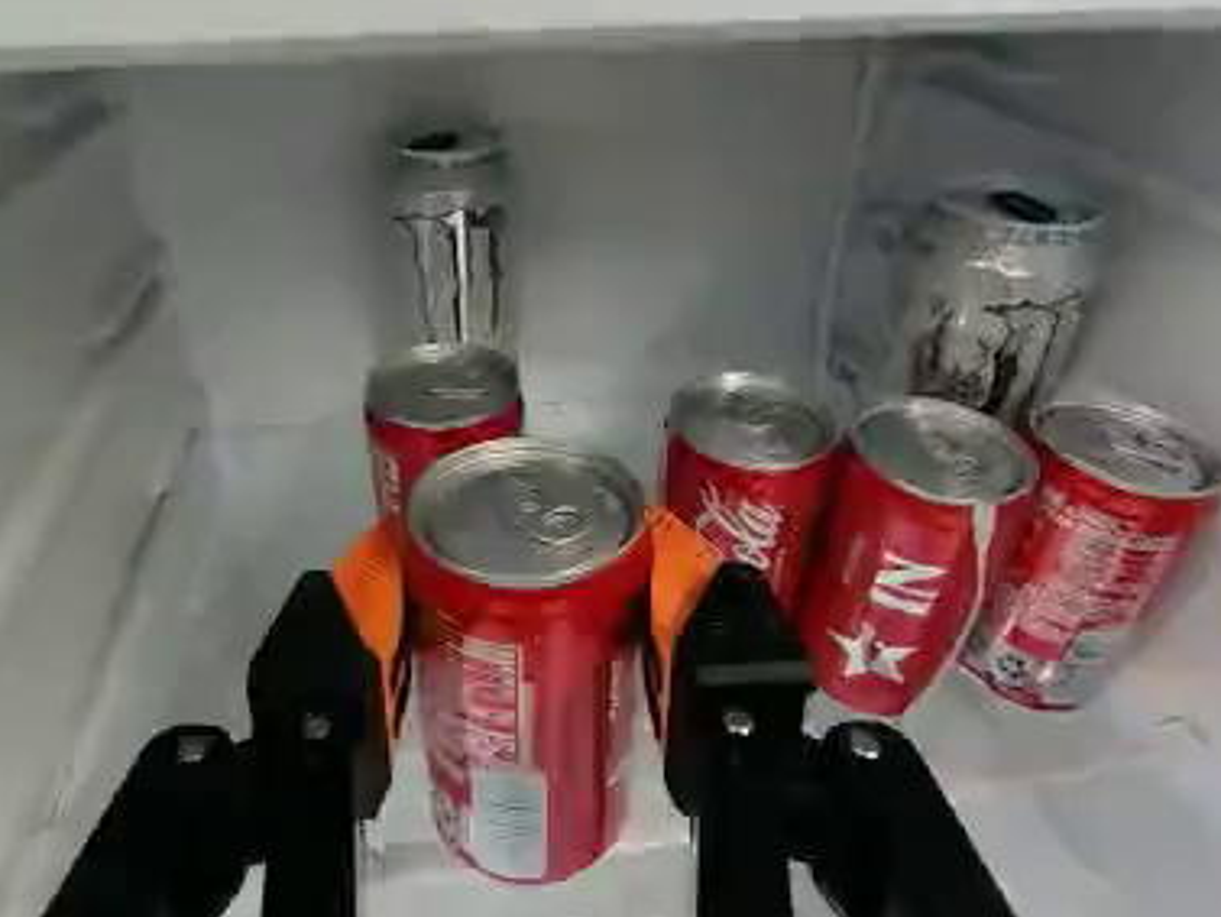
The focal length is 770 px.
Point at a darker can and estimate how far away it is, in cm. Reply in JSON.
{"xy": [753, 442], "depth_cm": 24.3}
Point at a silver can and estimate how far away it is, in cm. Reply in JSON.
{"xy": [1002, 280], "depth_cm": 26.1}
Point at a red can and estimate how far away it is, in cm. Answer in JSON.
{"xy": [931, 490], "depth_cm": 22.6}
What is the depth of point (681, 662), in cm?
13.3
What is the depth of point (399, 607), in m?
0.155
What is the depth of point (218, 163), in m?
0.372
